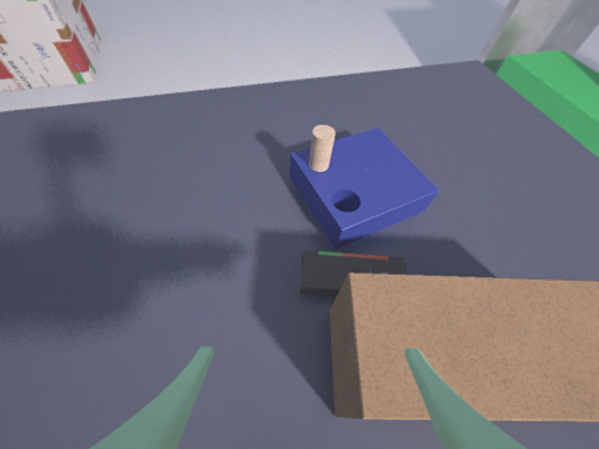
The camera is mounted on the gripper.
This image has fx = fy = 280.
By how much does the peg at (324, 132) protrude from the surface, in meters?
0.042

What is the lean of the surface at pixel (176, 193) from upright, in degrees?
90

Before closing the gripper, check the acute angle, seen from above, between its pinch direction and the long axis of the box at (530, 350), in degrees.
0

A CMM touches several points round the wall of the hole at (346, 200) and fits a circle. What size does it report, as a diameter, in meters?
0.029

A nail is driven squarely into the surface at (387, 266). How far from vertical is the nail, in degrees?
0

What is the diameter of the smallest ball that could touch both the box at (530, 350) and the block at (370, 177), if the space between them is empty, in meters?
0.063

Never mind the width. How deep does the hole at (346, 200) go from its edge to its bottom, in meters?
0.028

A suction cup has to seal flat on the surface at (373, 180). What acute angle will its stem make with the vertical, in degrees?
0

